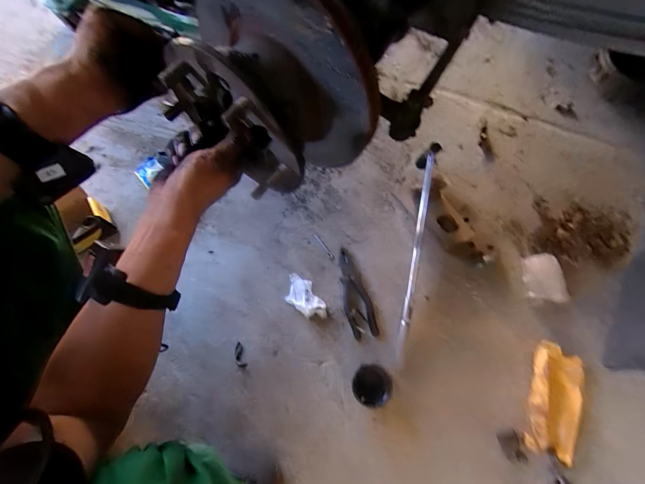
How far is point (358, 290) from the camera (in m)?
0.596
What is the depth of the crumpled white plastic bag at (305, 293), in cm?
59.8
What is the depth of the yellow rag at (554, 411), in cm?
51.5
